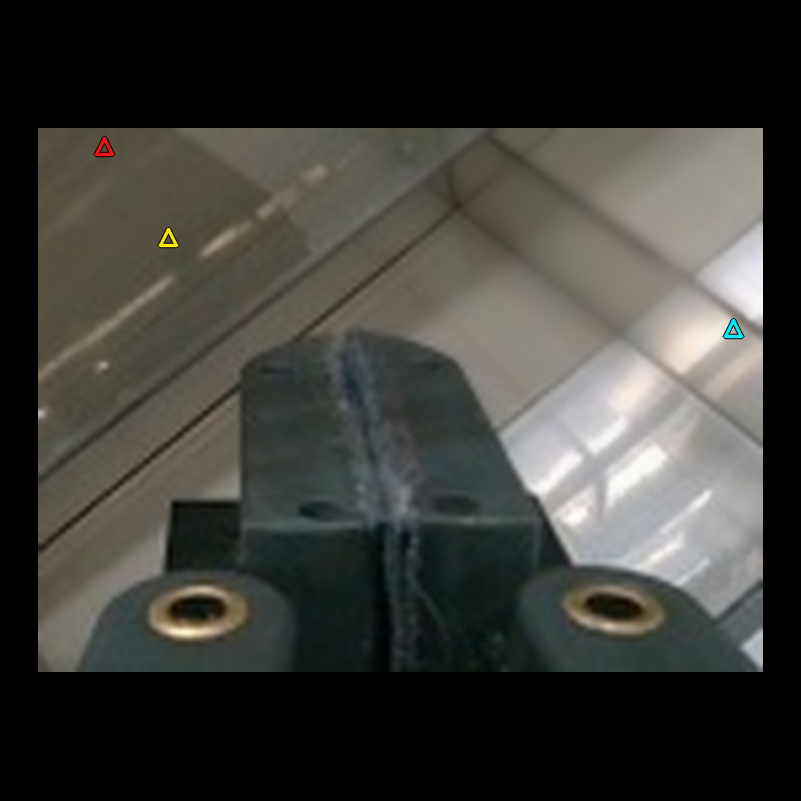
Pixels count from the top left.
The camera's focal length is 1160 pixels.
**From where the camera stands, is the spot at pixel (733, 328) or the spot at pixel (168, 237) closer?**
The spot at pixel (168, 237) is closer to the camera.

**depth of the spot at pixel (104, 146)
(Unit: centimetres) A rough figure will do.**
About 8 centimetres.

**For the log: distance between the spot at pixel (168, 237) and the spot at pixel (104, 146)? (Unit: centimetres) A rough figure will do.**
Close to 1 centimetre.

